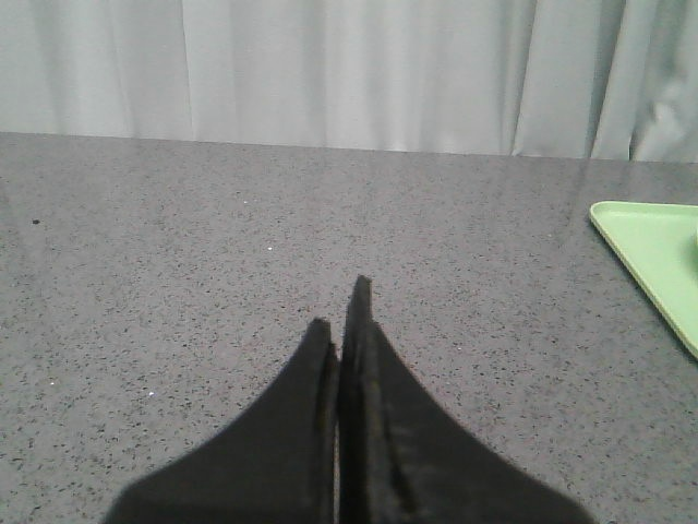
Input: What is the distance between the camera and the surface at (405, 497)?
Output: From where the picture was taken, the surface at (405, 497) is about 2.4 inches away.
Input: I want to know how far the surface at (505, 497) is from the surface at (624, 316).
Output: The straight-line distance between the surface at (505, 497) and the surface at (624, 316) is 16.9 inches.
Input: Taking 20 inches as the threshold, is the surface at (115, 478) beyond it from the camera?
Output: No
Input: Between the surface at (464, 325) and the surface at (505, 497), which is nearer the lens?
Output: For the surface at (505, 497) versus the surface at (464, 325), closer to the camera is the surface at (505, 497).
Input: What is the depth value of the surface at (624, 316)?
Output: The camera depth at the surface at (624, 316) is 17.2 inches.
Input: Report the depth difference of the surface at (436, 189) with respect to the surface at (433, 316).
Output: How much farther the surface at (436, 189) is than the surface at (433, 316) from the camera: 8.7 inches.
